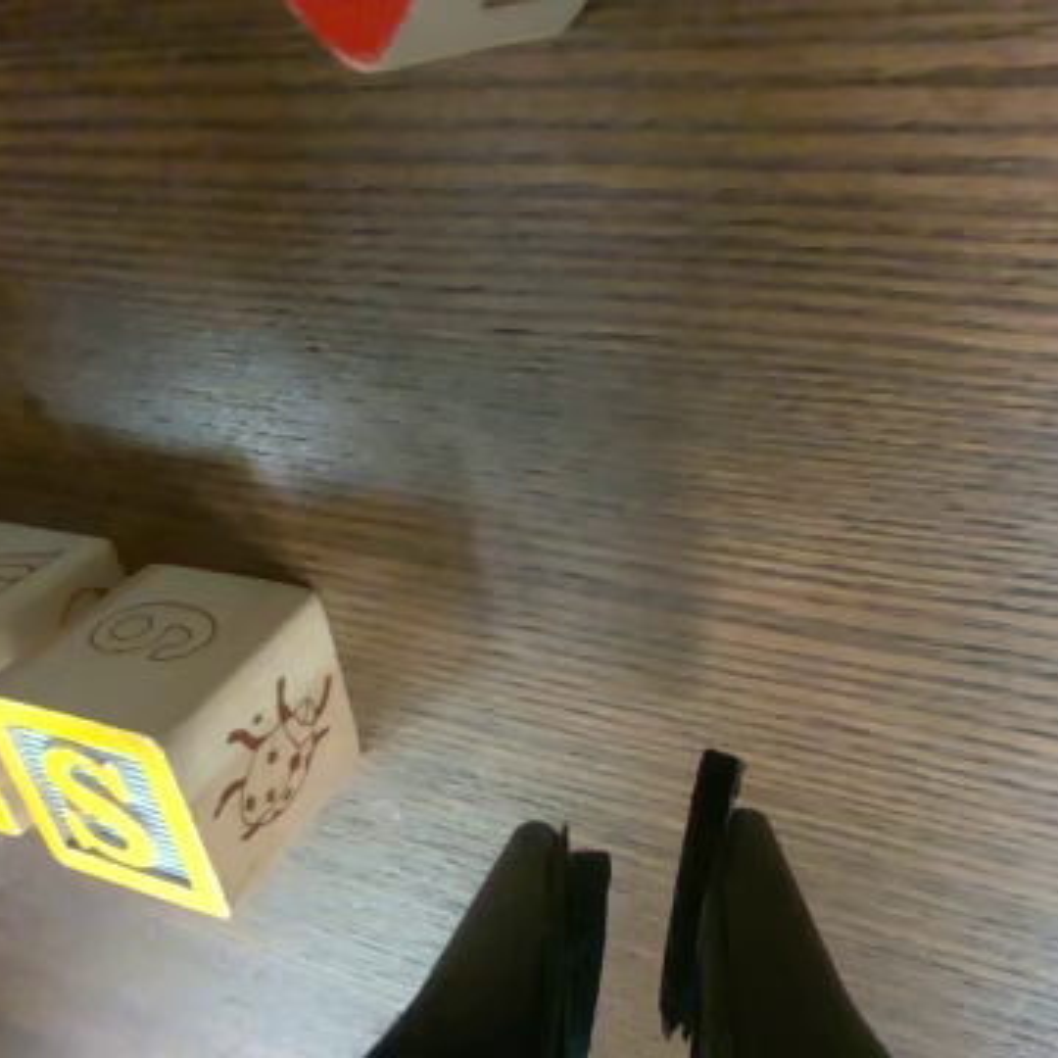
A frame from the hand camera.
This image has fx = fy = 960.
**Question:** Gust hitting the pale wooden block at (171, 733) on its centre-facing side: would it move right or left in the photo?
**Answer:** left

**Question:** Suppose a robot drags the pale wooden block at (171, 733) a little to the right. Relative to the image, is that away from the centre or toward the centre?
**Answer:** toward the centre

